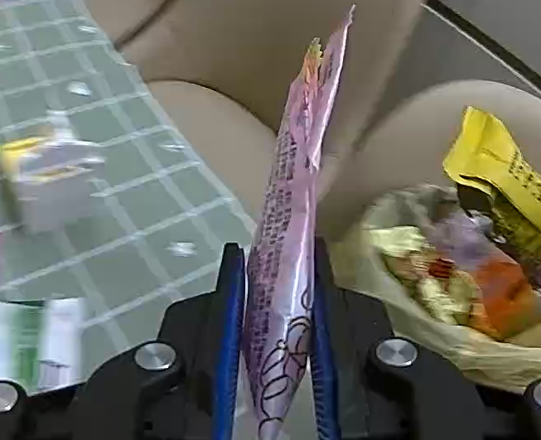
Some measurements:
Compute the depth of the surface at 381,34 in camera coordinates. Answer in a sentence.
In camera coordinates, the surface at 381,34 has a depth of 0.761 meters.
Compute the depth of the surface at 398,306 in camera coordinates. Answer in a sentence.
In camera coordinates, the surface at 398,306 has a depth of 0.341 meters.
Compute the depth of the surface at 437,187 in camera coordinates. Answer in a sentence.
In camera coordinates, the surface at 437,187 has a depth of 0.478 meters.
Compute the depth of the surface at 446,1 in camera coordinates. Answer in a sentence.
In camera coordinates, the surface at 446,1 has a depth of 0.830 meters.
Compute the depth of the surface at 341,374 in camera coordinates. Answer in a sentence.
In camera coordinates, the surface at 341,374 has a depth of 0.084 meters.
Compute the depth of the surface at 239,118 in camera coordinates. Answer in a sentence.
In camera coordinates, the surface at 239,118 has a depth of 1.006 meters.
